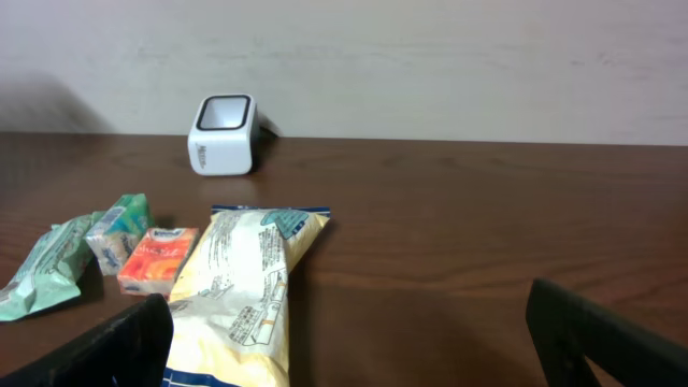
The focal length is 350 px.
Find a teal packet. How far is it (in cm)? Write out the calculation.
Pixel: (115, 234)
Edges: (97, 258), (147, 204)
Apparent span = √((147 − 97)² + (258 − 204)²) = 74 px
True span ≈ 7.0 cm
Distance from the camera = focal length × true span / apparent span = 350 × 7.0 / 74 = 33.1 cm
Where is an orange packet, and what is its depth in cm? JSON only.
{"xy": [146, 274], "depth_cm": 30.3}
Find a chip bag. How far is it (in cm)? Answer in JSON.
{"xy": [228, 297], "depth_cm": 26.2}
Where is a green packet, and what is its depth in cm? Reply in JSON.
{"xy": [41, 286], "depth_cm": 29.1}
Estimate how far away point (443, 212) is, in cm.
41.9
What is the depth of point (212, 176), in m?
0.510
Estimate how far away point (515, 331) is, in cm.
27.7
